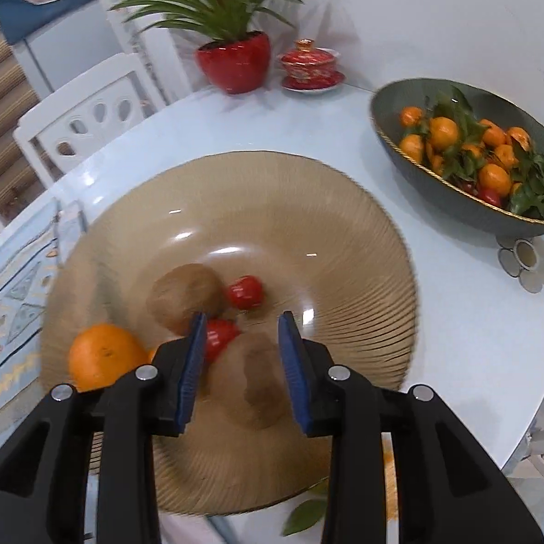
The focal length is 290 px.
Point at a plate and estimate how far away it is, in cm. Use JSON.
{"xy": [284, 219], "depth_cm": 24.3}
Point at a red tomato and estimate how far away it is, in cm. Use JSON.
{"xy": [245, 294], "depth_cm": 21.3}
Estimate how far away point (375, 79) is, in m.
0.398
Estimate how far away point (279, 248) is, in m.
0.244
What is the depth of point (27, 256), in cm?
34.9
